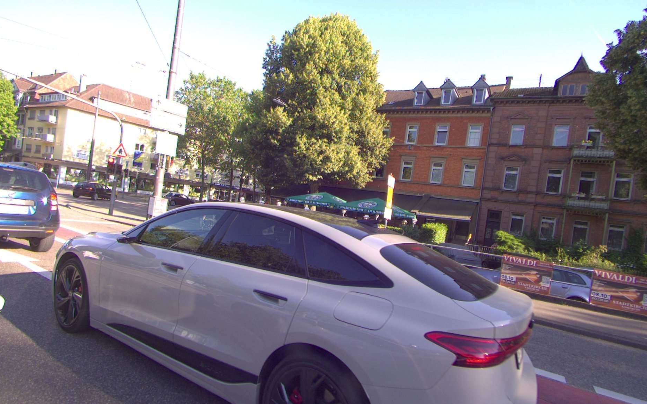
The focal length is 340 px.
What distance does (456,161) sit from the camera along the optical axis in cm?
3074

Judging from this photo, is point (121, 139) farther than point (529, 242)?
Yes

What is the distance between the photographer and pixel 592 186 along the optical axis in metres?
26.2

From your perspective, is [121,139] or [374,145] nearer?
[374,145]

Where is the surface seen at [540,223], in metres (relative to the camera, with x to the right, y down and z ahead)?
(17.29, 1.67, 27.17)

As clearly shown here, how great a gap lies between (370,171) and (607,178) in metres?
17.8

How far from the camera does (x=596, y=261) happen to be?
804 inches

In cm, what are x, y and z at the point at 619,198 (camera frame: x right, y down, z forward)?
(2188, -28, 2524)

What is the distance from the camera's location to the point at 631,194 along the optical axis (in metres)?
24.6

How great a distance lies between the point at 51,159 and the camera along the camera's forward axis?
53.4 m

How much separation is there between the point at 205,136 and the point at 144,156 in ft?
83.8

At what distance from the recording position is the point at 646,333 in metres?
6.64

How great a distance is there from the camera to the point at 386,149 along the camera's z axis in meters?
31.7

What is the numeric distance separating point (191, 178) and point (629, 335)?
66.8 meters

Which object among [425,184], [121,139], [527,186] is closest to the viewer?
[527,186]

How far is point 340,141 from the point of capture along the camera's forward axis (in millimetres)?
27147

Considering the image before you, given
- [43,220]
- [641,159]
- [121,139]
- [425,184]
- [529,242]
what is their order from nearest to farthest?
1. [43,220]
2. [641,159]
3. [529,242]
4. [425,184]
5. [121,139]

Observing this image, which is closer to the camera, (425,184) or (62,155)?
(425,184)

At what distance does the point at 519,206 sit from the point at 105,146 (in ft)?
192

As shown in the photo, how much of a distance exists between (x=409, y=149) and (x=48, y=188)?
98.7ft

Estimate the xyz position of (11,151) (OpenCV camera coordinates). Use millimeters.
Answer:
(-54339, -8364, 60376)

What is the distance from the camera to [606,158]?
24.3 metres

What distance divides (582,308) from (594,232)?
864 inches
